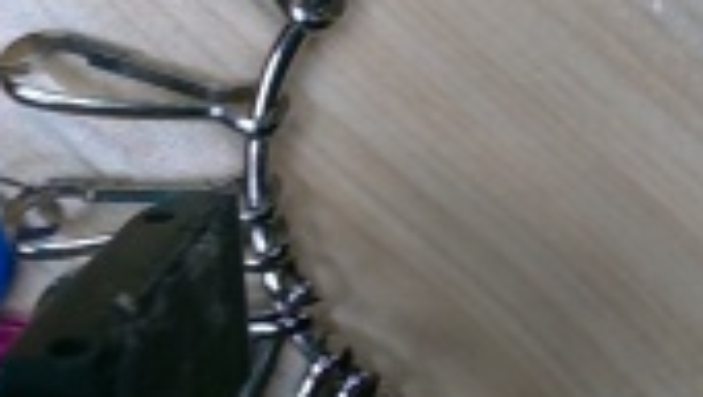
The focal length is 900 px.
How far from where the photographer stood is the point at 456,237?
12.9 cm

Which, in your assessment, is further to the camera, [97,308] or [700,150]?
[700,150]

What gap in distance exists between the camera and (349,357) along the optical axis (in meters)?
0.132

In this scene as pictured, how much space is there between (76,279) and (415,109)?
0.059 meters

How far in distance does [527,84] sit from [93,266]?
0.218ft

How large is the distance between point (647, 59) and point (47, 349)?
0.087 m

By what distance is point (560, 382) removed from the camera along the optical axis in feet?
0.428

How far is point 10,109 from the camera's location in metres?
0.134

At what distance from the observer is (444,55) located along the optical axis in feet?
0.410

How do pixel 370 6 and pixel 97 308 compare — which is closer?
pixel 97 308

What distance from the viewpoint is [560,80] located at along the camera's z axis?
12.4 centimetres

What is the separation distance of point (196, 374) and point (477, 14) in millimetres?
65

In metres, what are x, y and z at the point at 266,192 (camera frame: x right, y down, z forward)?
(-0.011, -0.001, 0.129)

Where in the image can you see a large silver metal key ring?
(576, 175)

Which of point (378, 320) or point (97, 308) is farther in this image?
point (378, 320)

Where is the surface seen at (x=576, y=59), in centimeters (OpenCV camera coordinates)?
(3.2, -1.9, 12.3)

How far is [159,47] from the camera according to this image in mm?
130

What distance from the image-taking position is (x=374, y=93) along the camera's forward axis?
0.127 m
